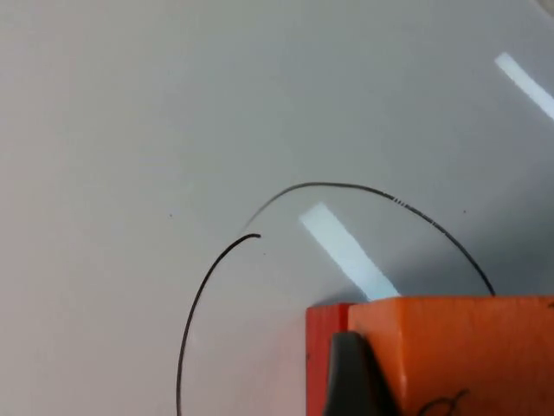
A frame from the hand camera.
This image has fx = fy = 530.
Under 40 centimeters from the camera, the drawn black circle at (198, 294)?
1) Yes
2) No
1) Yes
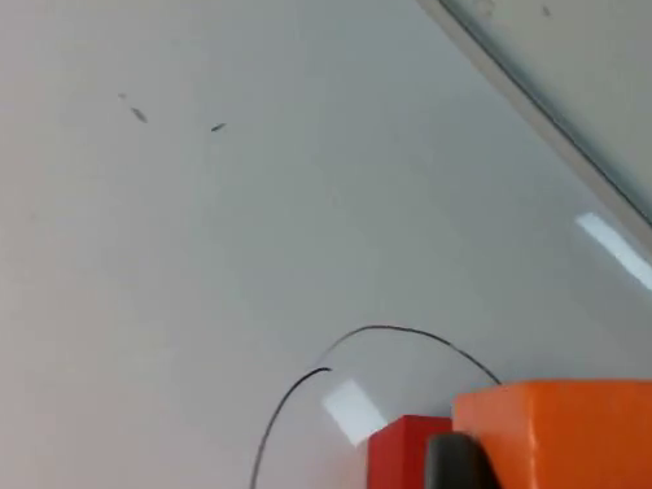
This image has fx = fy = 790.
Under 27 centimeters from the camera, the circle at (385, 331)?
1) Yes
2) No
2) No
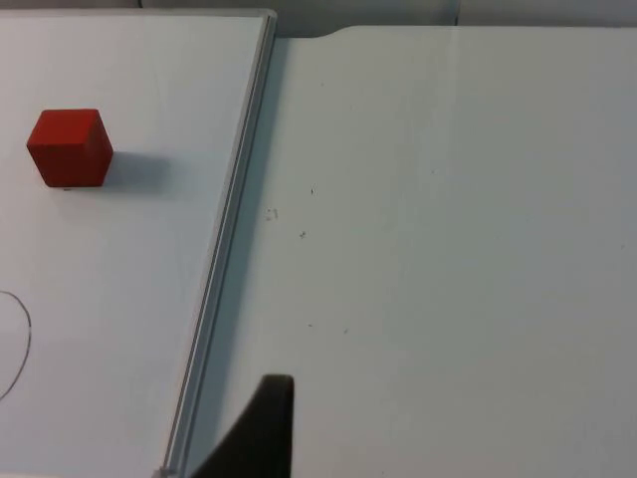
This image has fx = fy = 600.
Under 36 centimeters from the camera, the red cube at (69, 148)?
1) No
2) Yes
1) No
